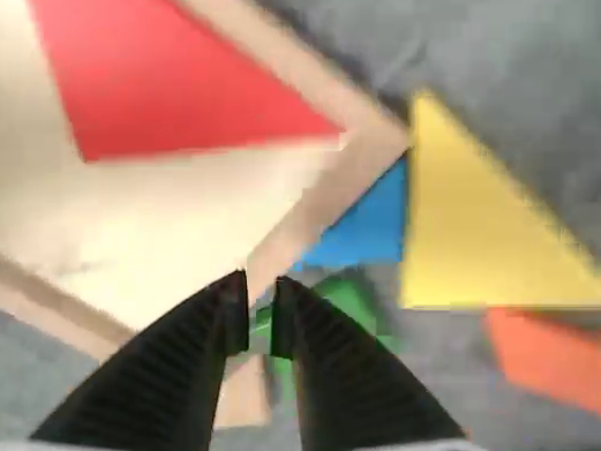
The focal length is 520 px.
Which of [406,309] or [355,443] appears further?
[406,309]

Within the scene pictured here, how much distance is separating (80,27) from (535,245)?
13.9cm

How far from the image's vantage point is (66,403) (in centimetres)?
8.5

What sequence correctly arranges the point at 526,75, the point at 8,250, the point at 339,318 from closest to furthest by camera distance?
the point at 339,318 → the point at 526,75 → the point at 8,250

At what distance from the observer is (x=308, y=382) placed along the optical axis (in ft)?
0.319

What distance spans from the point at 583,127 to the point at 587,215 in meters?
0.031

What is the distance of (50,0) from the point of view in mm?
119

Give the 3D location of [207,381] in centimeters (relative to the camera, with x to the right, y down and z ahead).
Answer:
(-1.8, 3.0, 10.1)

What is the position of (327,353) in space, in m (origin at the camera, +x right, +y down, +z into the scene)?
(0.005, 0.025, 0.103)

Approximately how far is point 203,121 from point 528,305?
4.64 inches

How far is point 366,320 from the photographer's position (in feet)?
0.568

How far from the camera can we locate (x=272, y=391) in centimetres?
20.8

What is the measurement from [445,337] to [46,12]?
15.9 centimetres

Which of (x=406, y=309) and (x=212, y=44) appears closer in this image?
(x=212, y=44)

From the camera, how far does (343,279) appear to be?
171 millimetres

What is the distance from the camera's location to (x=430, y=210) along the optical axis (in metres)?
0.152

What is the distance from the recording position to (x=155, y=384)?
0.091 meters

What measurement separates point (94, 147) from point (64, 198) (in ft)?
0.082

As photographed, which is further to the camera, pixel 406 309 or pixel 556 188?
pixel 406 309

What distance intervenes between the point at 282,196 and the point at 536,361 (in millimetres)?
106

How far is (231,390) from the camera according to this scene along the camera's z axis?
19.0cm

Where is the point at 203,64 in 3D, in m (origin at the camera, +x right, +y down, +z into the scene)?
(-0.024, -0.040, 0.127)

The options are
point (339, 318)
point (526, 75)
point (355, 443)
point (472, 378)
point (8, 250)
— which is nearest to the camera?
point (355, 443)
